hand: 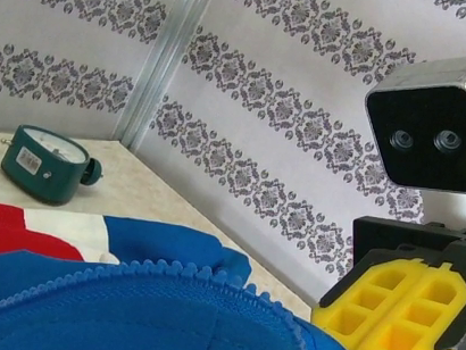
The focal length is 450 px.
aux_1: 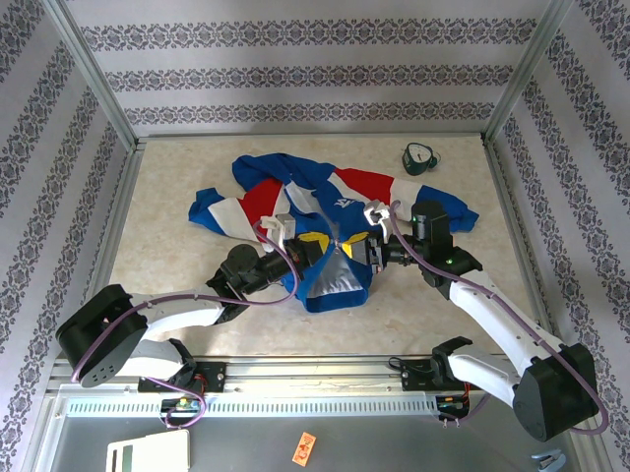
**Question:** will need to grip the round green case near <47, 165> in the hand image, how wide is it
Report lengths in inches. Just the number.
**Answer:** 3.4

